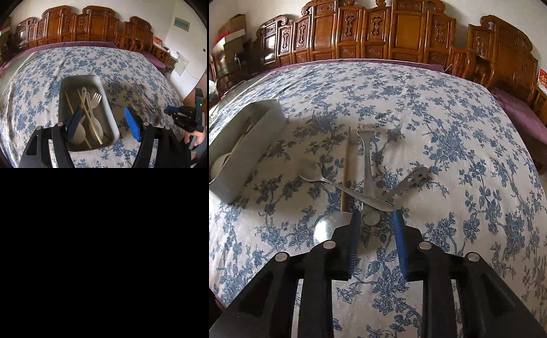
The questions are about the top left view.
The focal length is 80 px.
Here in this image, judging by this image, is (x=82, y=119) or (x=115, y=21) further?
(x=115, y=21)

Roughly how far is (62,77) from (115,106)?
0.781ft

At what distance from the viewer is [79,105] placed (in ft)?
0.743

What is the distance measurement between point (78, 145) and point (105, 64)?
381 mm

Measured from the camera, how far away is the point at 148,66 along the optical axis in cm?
53.2

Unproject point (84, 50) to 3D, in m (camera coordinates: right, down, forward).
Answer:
(-0.133, -0.268, 0.514)

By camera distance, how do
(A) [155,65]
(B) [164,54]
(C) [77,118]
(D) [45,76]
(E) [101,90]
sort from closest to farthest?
(C) [77,118], (E) [101,90], (D) [45,76], (A) [155,65], (B) [164,54]

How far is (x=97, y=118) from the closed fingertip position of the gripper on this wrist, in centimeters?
9.7

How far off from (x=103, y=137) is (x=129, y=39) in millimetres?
1019

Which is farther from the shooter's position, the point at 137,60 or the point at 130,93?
the point at 137,60

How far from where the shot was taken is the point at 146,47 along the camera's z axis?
50.70 inches

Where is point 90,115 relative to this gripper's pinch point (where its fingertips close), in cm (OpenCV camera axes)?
(-3.3, 3.8, 6.8)

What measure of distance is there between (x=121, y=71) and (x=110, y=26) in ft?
3.537

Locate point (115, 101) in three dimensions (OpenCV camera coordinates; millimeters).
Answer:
(43, 46, 264)

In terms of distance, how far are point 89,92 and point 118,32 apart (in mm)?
1186

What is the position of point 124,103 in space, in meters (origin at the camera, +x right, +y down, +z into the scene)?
(0.073, 0.055, 0.262)

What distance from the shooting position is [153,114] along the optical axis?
0.803 ft

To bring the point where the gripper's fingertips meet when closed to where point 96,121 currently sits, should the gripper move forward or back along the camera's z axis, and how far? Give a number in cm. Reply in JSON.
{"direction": "forward", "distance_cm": 5.3}

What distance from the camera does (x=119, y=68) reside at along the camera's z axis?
1.364ft

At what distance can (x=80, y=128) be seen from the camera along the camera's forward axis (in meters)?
0.165

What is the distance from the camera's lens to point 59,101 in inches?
6.52

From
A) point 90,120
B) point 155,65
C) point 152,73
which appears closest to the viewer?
point 90,120

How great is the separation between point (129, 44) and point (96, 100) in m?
0.886

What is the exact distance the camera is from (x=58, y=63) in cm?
36.6

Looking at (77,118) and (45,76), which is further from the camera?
(45,76)

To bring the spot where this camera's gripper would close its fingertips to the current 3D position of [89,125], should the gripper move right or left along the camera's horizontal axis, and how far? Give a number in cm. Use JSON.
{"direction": "left", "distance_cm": 3.7}

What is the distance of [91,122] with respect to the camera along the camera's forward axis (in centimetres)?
17.8
